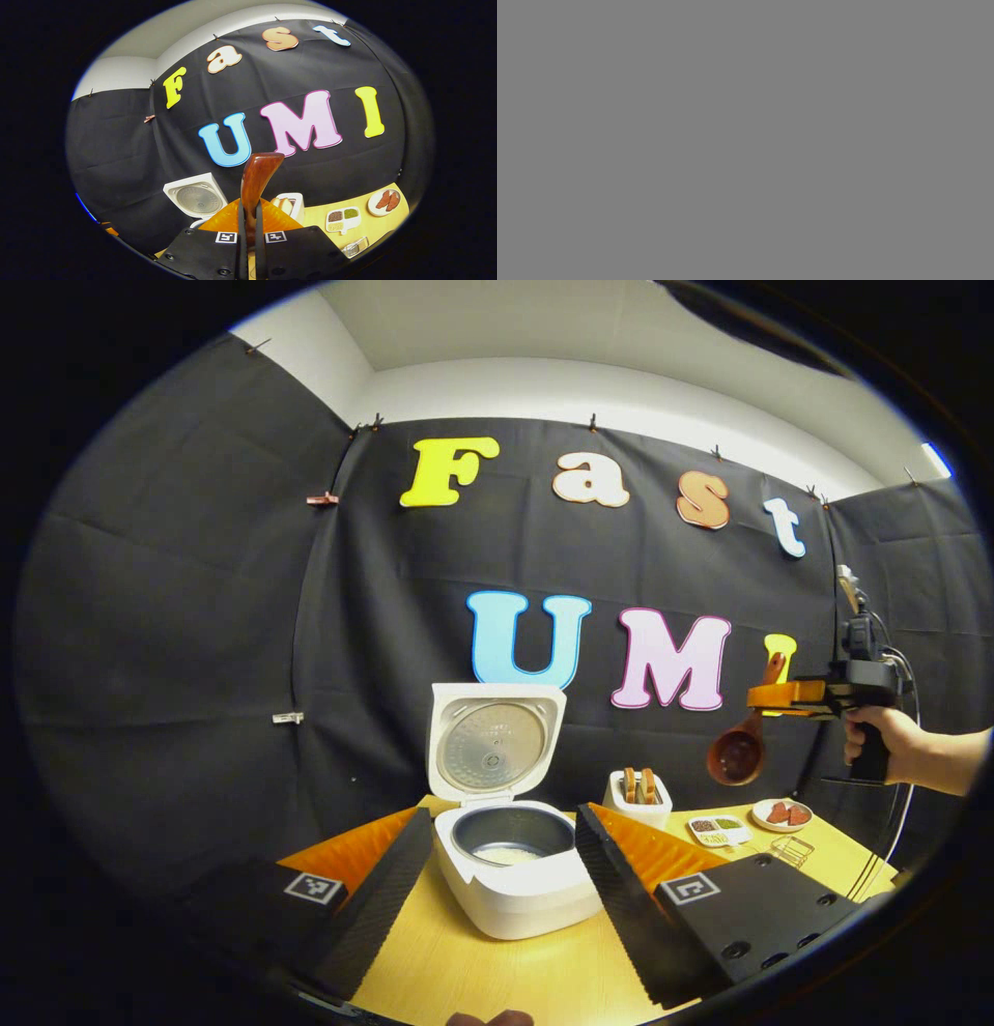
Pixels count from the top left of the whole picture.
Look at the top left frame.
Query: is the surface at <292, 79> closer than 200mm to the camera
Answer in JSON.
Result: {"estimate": false}
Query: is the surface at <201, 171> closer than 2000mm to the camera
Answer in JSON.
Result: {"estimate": true}
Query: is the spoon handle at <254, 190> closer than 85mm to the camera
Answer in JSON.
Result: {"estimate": false}
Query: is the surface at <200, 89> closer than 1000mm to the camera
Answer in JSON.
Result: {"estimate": true}
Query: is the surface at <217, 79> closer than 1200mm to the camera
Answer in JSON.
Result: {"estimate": true}
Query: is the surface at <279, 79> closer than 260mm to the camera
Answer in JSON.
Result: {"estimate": false}
